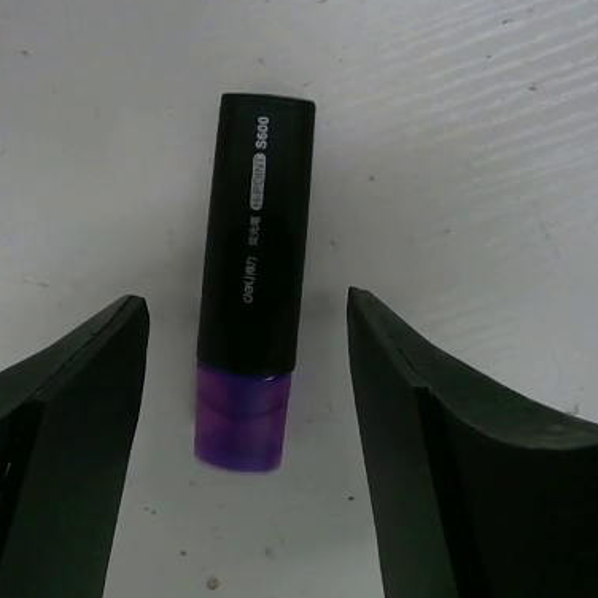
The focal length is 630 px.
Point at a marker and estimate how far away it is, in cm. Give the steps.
Position in the image: (253, 275)
Opposite edges: (236, 469), (268, 95)
Apparent span = √((268 − 236)² + (469 − 95)²) = 375 px
Physical span ≈ 10.4 cm
Distance from the camera = focal length × physical span / apparent span = 630 × 10.4 / 375 = 17.5 cm
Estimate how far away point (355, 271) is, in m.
0.17
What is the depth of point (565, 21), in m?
0.15
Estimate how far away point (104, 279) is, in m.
0.18
